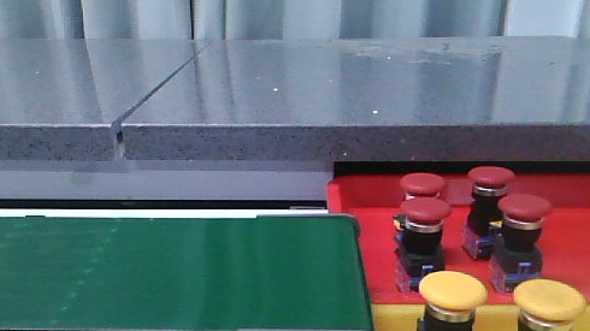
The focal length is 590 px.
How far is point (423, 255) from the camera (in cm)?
45.5
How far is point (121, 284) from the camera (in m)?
0.373
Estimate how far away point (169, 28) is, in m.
1.153
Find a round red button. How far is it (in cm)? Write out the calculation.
Pixel: (420, 182)
Endpoints: (400, 183), (444, 185)
Apparent span = √((444 − 400)² + (185 − 183)²) = 44 px
Actual span ≈ 3.6 cm
Depth = focal length × actual span / apparent span = 590 × 3.6 / 44 = 48.3 cm
